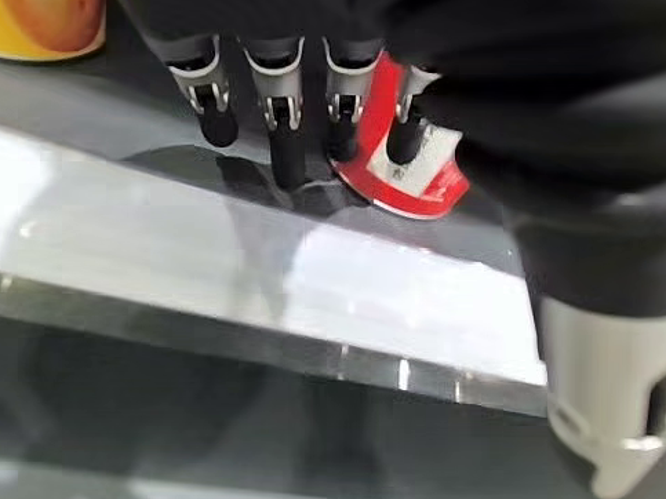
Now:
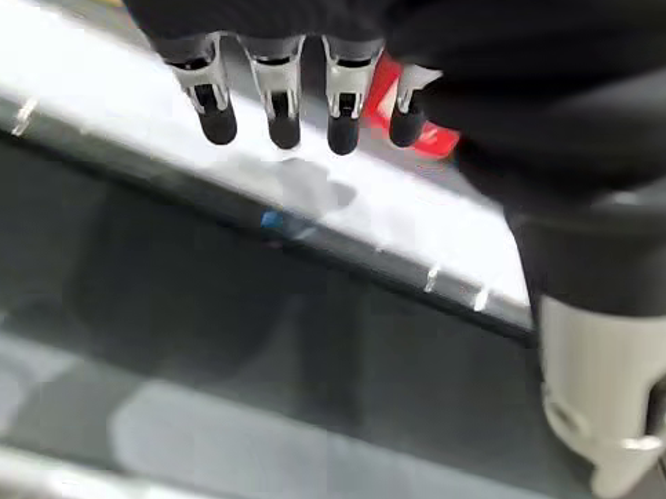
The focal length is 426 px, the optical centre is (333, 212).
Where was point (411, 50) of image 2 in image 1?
on the gripper
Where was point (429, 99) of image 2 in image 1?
on the gripper
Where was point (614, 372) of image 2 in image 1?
on the gripper
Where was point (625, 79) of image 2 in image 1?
on the gripper
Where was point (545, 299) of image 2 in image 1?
on the gripper
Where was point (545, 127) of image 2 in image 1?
on the gripper
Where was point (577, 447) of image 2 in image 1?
on the gripper
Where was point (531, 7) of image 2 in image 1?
on the gripper
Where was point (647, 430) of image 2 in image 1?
on the gripper
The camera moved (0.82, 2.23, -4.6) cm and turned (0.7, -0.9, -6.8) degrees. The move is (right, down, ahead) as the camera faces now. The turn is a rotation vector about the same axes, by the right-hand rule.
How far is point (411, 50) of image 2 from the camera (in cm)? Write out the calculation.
Same point in image 1: it moves with the camera, so can't triangulate
Depth: about 6.0 cm
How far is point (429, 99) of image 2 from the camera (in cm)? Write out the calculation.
Same point in image 1: it moves with the camera, so can't triangulate
Depth: about 6.2 cm
